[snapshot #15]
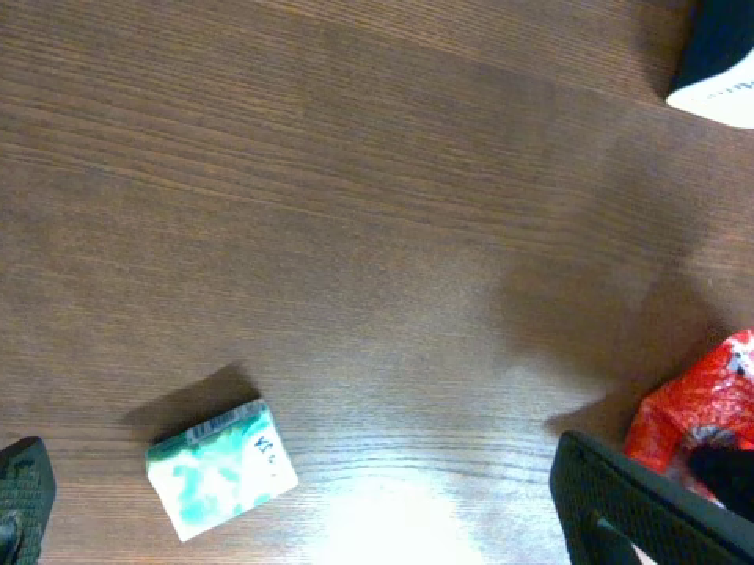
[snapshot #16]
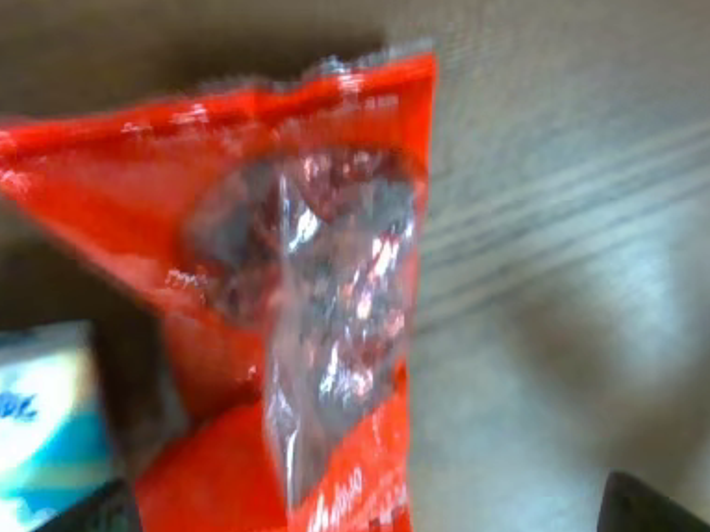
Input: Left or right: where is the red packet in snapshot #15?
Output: right
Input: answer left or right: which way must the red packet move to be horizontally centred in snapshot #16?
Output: right
